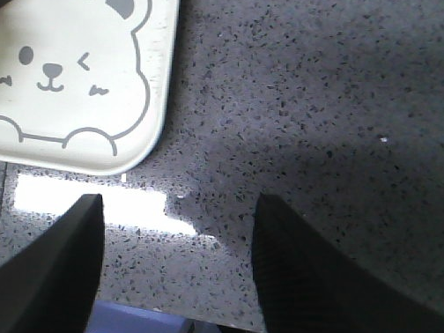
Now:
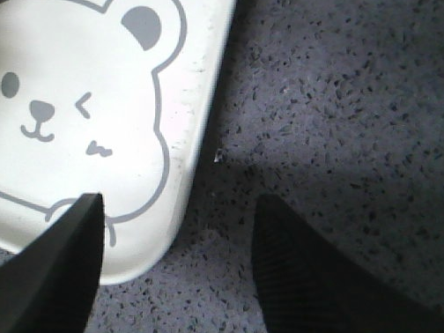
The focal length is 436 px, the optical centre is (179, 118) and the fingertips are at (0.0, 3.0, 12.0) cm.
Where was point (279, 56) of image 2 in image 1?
[214, 14]
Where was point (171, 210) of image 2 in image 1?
[154, 122]
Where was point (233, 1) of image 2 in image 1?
out of view
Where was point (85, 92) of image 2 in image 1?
[84, 52]
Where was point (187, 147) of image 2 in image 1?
[160, 78]
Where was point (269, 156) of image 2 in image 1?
[215, 78]
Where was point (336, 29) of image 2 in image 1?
out of view
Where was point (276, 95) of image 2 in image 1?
[215, 38]
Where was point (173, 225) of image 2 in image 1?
[156, 131]
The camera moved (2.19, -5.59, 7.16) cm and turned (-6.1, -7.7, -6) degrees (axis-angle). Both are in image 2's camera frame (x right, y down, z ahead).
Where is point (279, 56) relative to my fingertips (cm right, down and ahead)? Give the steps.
In image 1: (214, 14)
Lens distortion: small
With the camera's turn undone = (214, 14) rotated by (6.1, 7.7, 6) degrees = (290, -32)
Shift in y = -32 − 56 = -88 px
Pixels from centre = -32 − 118 = -150 px
Depth = (focal length × move down − pixels from centre × move ahead) ÷ shift = (436 × (-5.59) − (-150) × 7.16) ÷ (-88) = (-2437.24 − (-1074)) ÷ (-88) = -1363.24 ÷ (-88) = 15.5 cm
Right of the camera = (x − centre x) × depth ÷ focal length = (279 − 179) × 15.5 ÷ 436 = 3.6 cm
Down from the camera = (y − centre y) × depth ÷ focal length = (56 − 118) × 15.5 ÷ 436 = -2.2 cm
From the fingertips = (right, down, depth) − fingertips = (3.6, -2.2, 15.5) − (0.0, 3.0, 12.0) = (3.6, -5.2, 3.5) cm
Would the fingertips close on that exact spot? no
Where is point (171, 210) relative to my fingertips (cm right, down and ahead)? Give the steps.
In image 1: (154, 122)
Lens distortion: small
With the camera's turn undone = (154, 122) rotated by (6.1, 7.7, 6) degrees = (215, 76)
Shift in y = 76 − 210 = -134 px
Pixels from centre = 76 − 118 = -42 px
Depth = (focal length × move down − pixels from centre × move ahead) ÷ shift = (436 × (-5.59) − (-42) × 7.16) ÷ (-134) = (-2437.24 − (-300.72)) ÷ (-134) = -2136.52 ÷ (-134) = 15.9 cm
Right of the camera = (x − centre x) × depth ÷ focal length = (171 − 179) × 15.9 ÷ 436 = -0.3 cm
Down from the camera = (y − centre y) × depth ÷ focal length = (210 − 118) × 15.9 ÷ 436 = 3.4 cm
From the fingertips = (right, down, depth) − fingertips = (-0.3, 3.4, 15.9) − (0.0, 3.0, 12.0) = (-0.3, 0.4, 3.9) cm
Would the fingertips close on that exact spot? no
